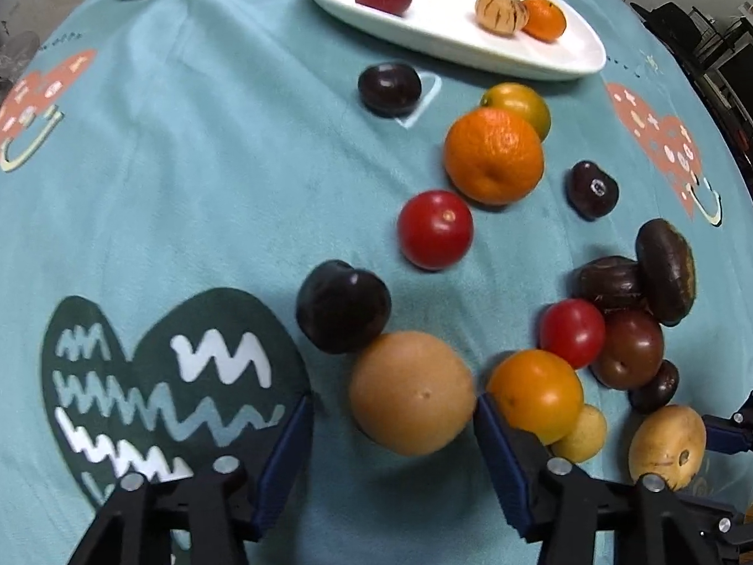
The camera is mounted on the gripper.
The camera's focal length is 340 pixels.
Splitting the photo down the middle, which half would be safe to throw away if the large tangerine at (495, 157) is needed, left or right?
left
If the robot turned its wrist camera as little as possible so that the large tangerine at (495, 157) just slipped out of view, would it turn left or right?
left
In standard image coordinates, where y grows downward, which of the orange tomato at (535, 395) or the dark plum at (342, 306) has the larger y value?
the orange tomato
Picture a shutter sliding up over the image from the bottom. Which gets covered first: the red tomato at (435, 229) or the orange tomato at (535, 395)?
the orange tomato
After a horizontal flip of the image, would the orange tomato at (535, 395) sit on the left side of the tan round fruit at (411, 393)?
yes
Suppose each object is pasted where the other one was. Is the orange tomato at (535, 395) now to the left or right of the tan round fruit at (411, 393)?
left
